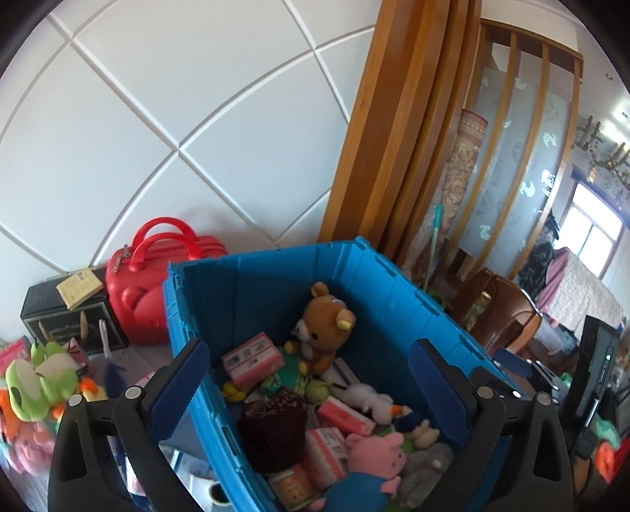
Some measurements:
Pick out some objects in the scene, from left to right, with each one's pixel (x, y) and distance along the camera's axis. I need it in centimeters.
1. red handbag: [136, 273], 39.3 cm
2. blue plastic bin: [223, 303], 43.7 cm
3. pink and white box: [248, 364], 46.0 cm
4. green plush toy: [317, 391], 47.7 cm
5. pink and white box: [325, 457], 31.6 cm
6. brown teddy bear: [326, 323], 46.3 cm
7. pink and white box: [337, 414], 41.3 cm
8. white plush toy: [362, 397], 45.2 cm
9. brown wooden chair: [510, 319], 83.2 cm

